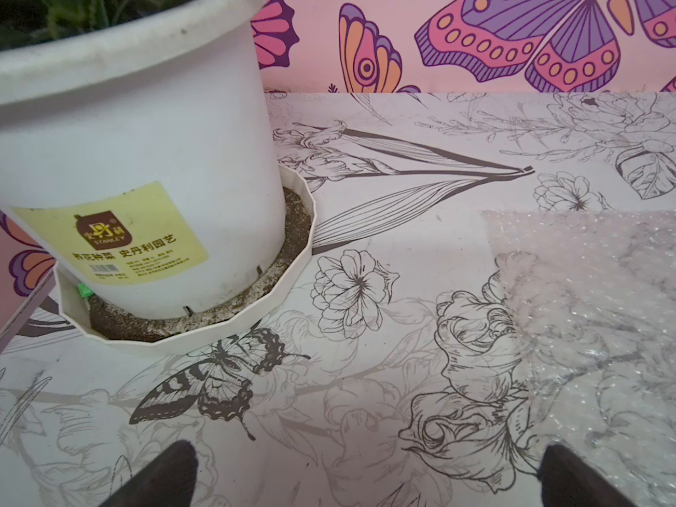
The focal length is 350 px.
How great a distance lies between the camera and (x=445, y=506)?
0.14 metres

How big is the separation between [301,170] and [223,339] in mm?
155

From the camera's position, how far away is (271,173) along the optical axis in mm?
211

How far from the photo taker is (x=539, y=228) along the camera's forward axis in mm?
233

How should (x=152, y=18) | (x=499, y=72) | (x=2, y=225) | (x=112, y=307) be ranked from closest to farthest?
(x=152, y=18), (x=112, y=307), (x=2, y=225), (x=499, y=72)

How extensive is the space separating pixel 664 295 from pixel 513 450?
0.438 feet

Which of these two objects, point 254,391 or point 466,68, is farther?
point 466,68

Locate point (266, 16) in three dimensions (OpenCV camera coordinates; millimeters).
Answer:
(-74, -237, 394)

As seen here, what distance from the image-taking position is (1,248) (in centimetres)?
29.7

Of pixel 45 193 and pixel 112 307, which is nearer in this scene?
pixel 45 193

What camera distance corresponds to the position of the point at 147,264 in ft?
0.60

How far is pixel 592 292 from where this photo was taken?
7.65 inches

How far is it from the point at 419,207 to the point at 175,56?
18.1 cm

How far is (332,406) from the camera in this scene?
17.5 cm

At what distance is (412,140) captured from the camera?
1.054ft

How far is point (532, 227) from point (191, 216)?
0.21 meters

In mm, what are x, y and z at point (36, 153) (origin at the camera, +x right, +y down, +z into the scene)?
(-104, -33, 135)

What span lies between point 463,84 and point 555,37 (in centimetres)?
9.8

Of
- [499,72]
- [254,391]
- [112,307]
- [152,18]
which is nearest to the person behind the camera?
[152,18]

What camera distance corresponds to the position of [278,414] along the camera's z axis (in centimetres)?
17.6

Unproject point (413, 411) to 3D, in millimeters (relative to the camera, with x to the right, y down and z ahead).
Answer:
(37, 73, 167)

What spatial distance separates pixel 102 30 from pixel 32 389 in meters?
0.18

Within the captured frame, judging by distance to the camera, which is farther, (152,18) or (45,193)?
(45,193)
